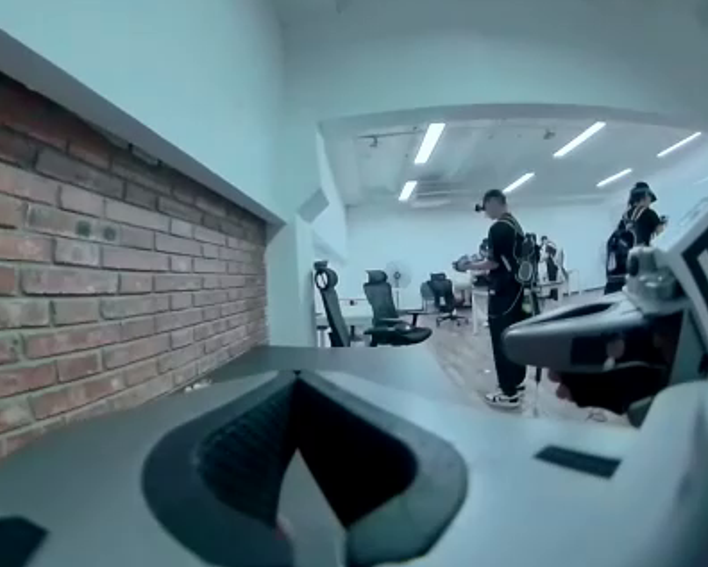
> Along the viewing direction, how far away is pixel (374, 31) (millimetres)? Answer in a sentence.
Seen from the camera, pixel (374, 31) lies at a depth of 1463mm.
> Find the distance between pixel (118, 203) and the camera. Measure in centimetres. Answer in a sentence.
The distance between the lens and pixel (118, 203) is 46.6cm.
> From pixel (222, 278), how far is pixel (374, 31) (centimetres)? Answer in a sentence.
The distance of pixel (222, 278) from pixel (374, 31) is about 199.2cm.
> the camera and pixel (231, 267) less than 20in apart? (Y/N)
N
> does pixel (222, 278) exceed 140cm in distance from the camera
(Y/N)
N
